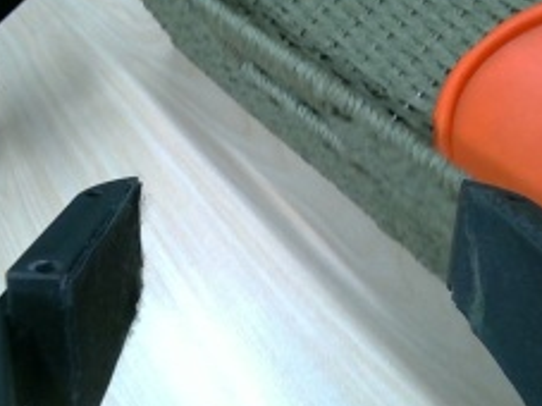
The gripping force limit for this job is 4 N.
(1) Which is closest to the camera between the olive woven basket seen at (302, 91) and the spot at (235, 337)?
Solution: olive woven basket seen at (302, 91)
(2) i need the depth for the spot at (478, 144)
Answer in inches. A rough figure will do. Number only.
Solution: 10
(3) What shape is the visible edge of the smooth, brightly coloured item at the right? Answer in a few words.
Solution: curved, like part of a circle
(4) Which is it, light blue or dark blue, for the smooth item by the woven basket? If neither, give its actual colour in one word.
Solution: Orange
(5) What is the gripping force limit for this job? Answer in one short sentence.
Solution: The gripping force limit is 4 N.
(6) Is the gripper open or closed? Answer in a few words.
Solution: It is open
